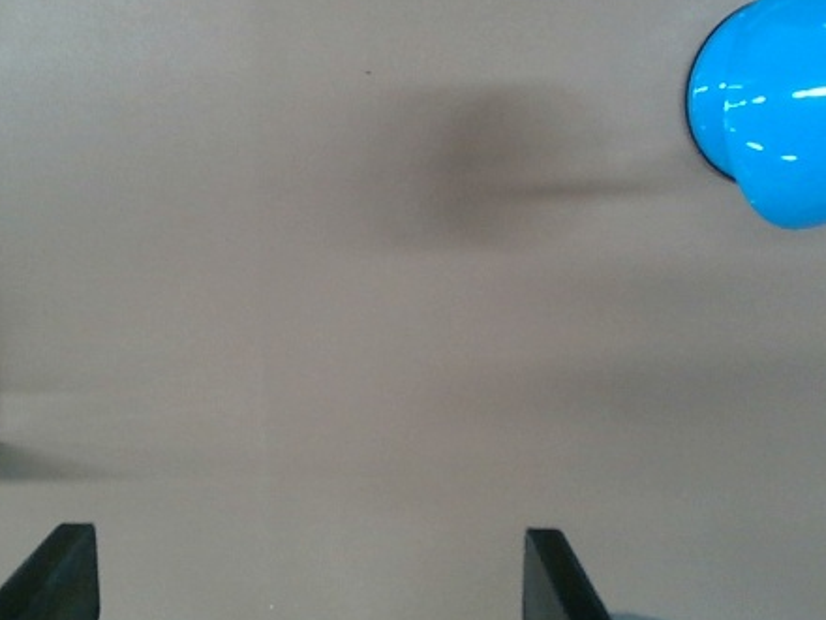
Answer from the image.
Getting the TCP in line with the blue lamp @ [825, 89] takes 213 mm to the right and 124 mm up.
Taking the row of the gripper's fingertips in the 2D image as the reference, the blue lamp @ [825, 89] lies above it.
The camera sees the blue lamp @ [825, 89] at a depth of 315 mm.
